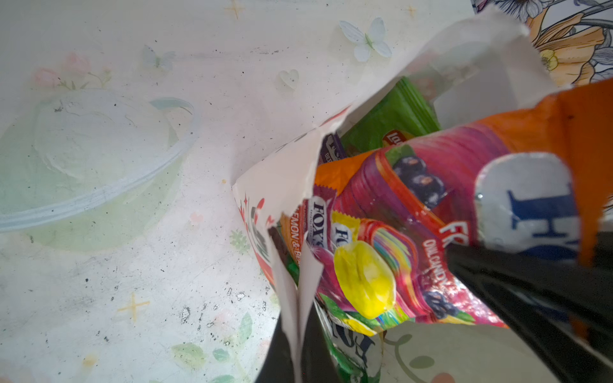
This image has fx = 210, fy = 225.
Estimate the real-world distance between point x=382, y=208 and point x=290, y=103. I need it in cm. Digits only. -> 29.6
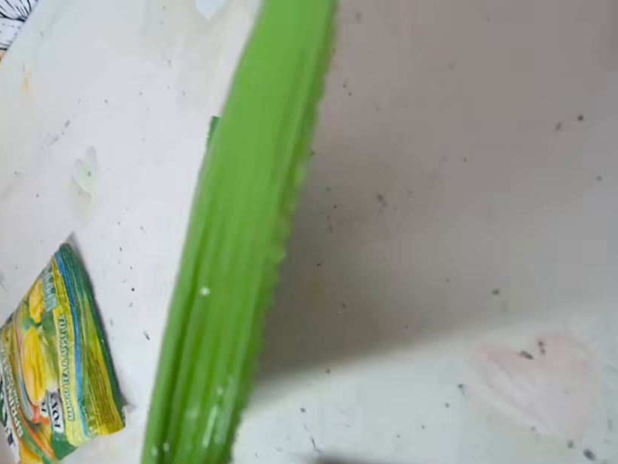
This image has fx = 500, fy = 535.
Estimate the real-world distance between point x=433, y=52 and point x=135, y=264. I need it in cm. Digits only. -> 20.3
